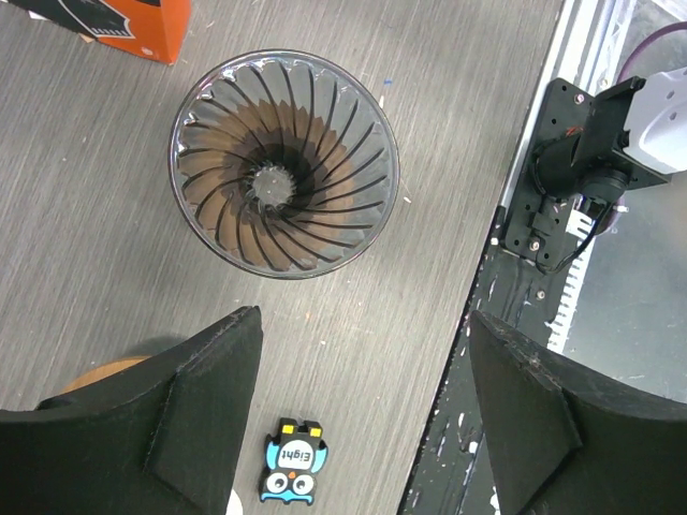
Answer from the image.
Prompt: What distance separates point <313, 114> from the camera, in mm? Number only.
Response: 252

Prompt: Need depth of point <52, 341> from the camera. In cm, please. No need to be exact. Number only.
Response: 38

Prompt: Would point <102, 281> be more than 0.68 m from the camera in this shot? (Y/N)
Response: N

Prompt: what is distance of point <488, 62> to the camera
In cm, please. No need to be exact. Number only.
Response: 48

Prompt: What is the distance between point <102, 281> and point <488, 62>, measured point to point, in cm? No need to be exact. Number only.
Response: 42

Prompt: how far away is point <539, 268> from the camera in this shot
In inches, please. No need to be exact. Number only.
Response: 19

